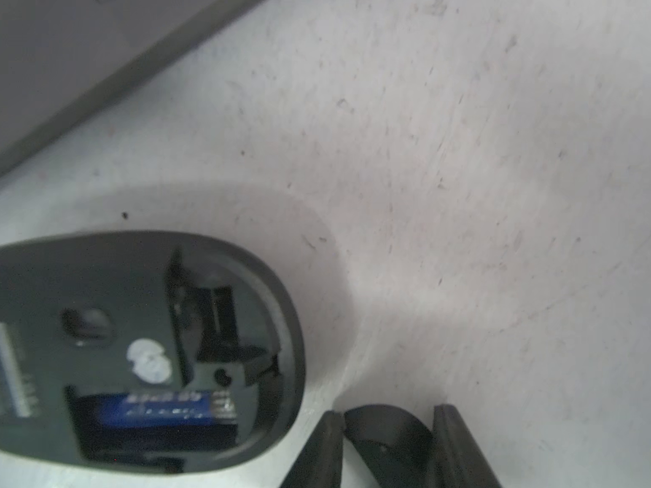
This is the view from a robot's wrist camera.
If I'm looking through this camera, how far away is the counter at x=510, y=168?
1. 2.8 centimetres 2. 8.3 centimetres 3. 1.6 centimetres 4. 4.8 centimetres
2
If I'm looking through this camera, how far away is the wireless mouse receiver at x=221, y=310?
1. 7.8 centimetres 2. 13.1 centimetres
1
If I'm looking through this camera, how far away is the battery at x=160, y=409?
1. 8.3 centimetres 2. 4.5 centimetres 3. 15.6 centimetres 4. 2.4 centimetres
1
